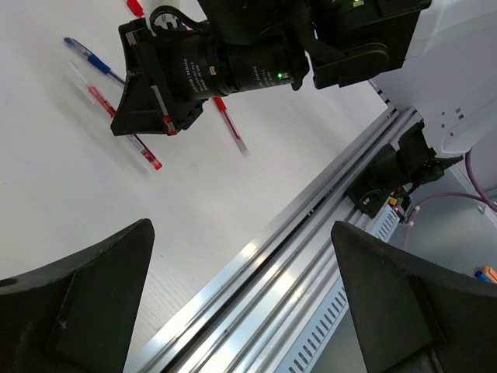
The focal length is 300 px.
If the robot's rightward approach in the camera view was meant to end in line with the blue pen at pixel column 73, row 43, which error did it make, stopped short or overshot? overshot
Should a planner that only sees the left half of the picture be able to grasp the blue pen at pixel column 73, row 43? yes
